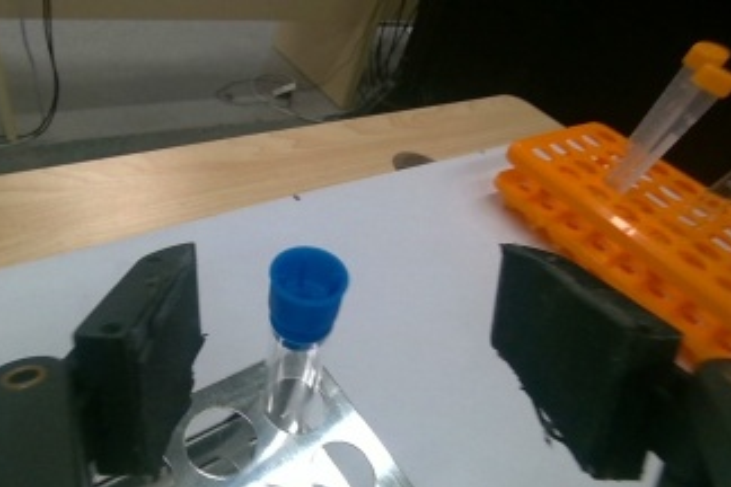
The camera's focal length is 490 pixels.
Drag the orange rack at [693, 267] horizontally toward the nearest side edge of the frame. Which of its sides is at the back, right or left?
left
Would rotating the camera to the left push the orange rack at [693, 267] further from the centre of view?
yes
